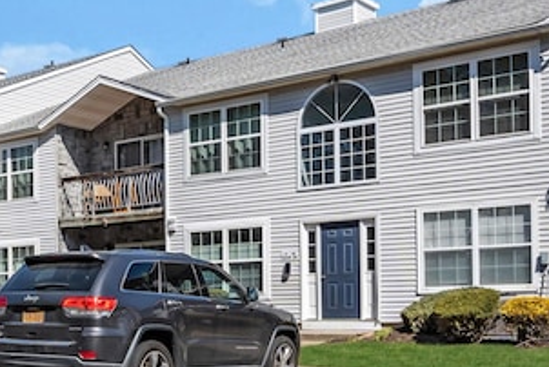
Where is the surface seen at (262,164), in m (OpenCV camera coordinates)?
(-0.26, -0.44, 22.69)

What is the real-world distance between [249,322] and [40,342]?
2.50 metres

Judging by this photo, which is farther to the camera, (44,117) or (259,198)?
(44,117)

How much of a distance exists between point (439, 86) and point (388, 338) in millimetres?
5208

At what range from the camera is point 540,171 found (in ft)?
58.6

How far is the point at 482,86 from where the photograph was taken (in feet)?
62.4

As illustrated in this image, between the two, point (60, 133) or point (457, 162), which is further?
point (60, 133)

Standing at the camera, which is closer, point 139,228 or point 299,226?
point 299,226

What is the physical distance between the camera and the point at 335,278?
837 inches

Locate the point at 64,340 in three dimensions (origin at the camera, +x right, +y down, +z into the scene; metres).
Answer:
(-2.12, 1.60, 10.12)

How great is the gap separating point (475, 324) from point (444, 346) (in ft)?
2.50

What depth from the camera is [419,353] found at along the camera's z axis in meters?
15.7

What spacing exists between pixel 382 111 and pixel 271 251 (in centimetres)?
422

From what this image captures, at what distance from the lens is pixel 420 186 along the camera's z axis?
64.6ft

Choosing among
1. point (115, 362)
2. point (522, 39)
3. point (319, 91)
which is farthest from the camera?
point (319, 91)

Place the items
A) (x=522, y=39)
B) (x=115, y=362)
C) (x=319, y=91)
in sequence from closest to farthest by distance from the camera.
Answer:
(x=115, y=362) < (x=522, y=39) < (x=319, y=91)

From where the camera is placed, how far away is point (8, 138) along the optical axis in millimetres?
29482

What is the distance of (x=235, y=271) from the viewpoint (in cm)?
2312

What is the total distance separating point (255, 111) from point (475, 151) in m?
6.13

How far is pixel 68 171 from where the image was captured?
2829 cm

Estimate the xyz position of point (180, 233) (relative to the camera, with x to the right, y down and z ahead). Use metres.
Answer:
(-2.29, 1.24, 24.36)

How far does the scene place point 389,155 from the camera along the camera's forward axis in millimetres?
20283

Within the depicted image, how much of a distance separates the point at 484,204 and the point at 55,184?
13.8 meters
